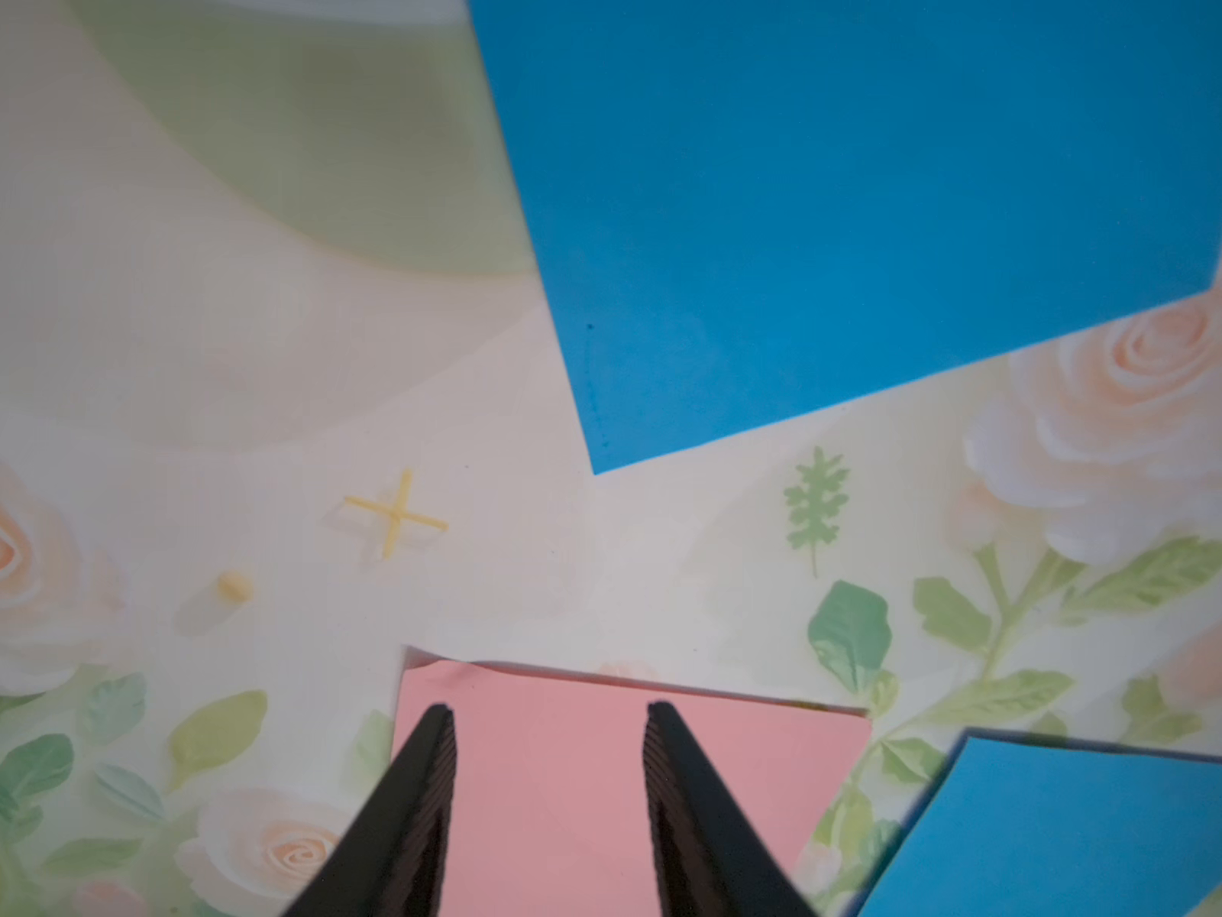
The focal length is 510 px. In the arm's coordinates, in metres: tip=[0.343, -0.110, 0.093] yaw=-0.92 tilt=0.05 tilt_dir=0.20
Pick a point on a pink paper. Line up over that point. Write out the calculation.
Pink paper: pixel (548, 823)
Where the gripper would land: (551, 504)
Offset right in the image ≈ -0.001 m
Offset up in the image ≈ -0.147 m
Image right, in the arm's axes = (cos(yaw), sin(yaw)) = (cos(-0.92), sin(-0.92)) = (0.606, -0.796)
Image up, in the arm's axes = (-sin(yaw), cos(yaw)) = (0.796, 0.606)
Move = offset right × image right + offset up × image up = -0.001 × (0.606, -0.796) + (-0.147) × (0.796, 0.606) = (-0.118, -0.088) m
Target = tip + move = (0.343, -0.110) + (-0.118, -0.088) = (0.225, -0.198) m
Length of the move = √((-0.118)² + (-0.088)²) = 0.147 m
Lined up before the move (within 0.02 m)? 0.147 ≥ 0.02, so no
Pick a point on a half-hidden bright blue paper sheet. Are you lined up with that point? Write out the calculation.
Half-hidden bright blue paper sheet: pixel (838, 196)
Where the gripper would land: (551, 504)
Offset right in the image ≈ 0.075 m
Offset up in the image ≈ 0.086 m
Image right, in the arm's axes = (cos(yaw), sin(yaw)) = (cos(-0.92), sin(-0.92)) = (0.606, -0.796)
Image up, in the arm's axes = (-sin(yaw), cos(yaw)) = (0.796, 0.606)
Move = offset right × image right + offset up × image up = 0.075 × (0.606, -0.796) + 0.086 × (0.796, 0.606) = (0.114, -0.008) m
Target = tip + move = (0.343, -0.110) + (0.114, -0.008) = (0.457, -0.118) m
Length of the move = √(0.114² + (-0.008)²) = 0.114 m
Lined up (within 0.02 m)? 0.114 ≥ 0.02, so no
